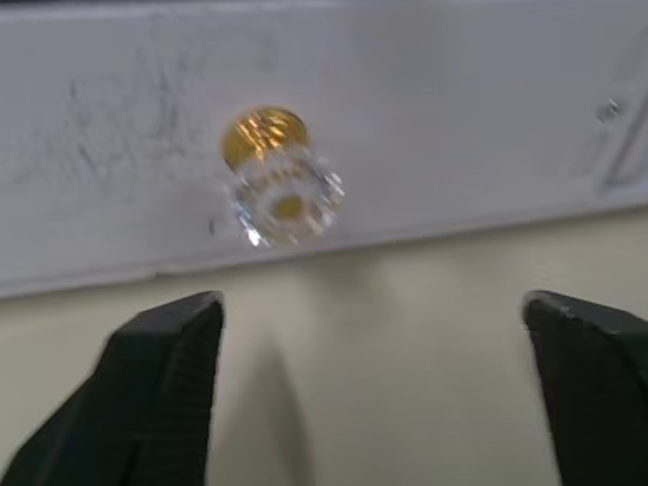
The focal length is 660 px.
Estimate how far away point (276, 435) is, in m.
0.113
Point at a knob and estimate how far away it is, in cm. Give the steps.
Position in the image: (284, 189)
Opposite edges: (246, 114), (308, 240)
Span in pixels = sqrt((308 - 246)^2 + (240 - 114)^2) = 140 px
Actual span: about 2.3 cm
Depth = focal length * actual span / span in pixels = 660 * 2.3 / 140 = 10.8 cm
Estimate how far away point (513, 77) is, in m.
0.113
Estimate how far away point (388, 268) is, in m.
0.143
